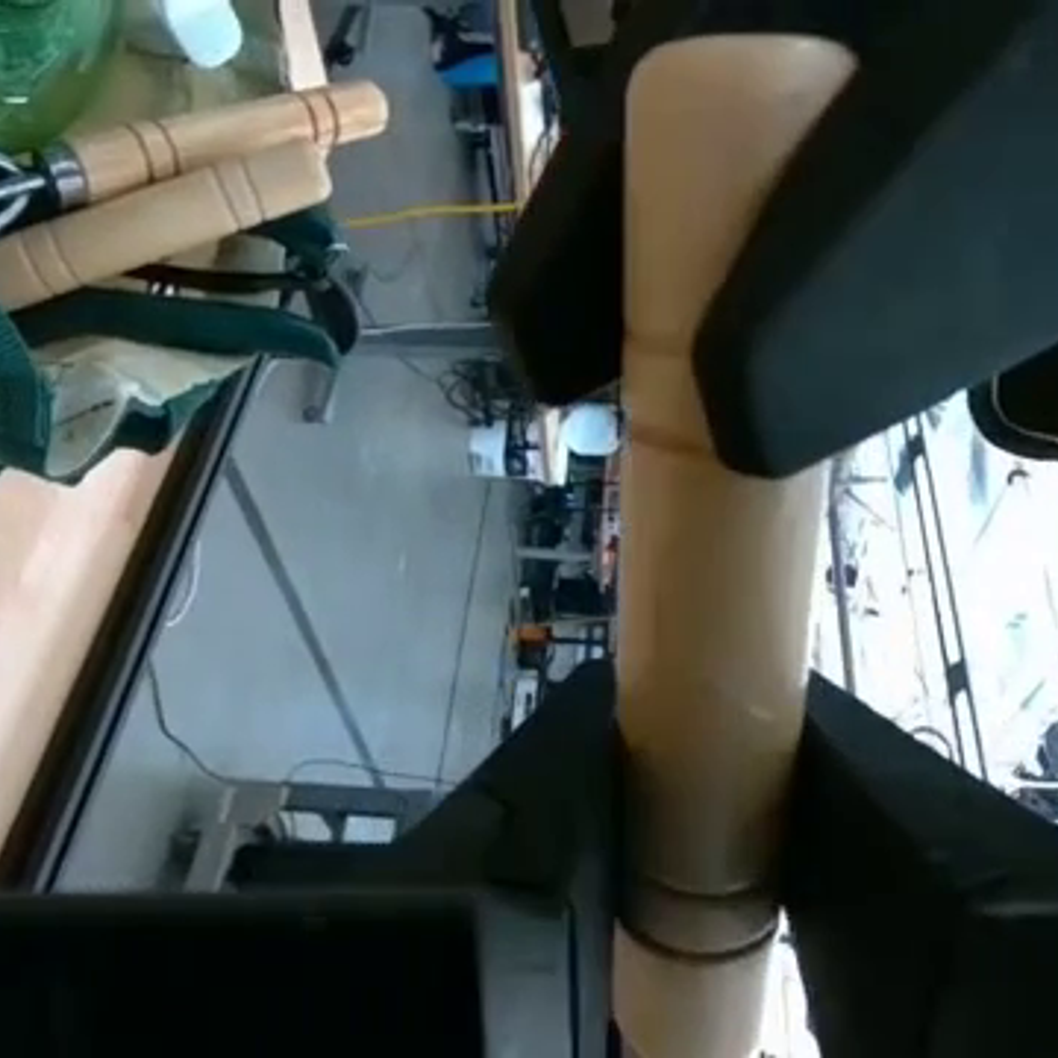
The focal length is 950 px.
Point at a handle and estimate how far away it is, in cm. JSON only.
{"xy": [700, 677], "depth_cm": 7.8}
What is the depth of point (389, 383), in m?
3.94
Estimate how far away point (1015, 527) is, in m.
4.15
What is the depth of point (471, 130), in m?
5.11
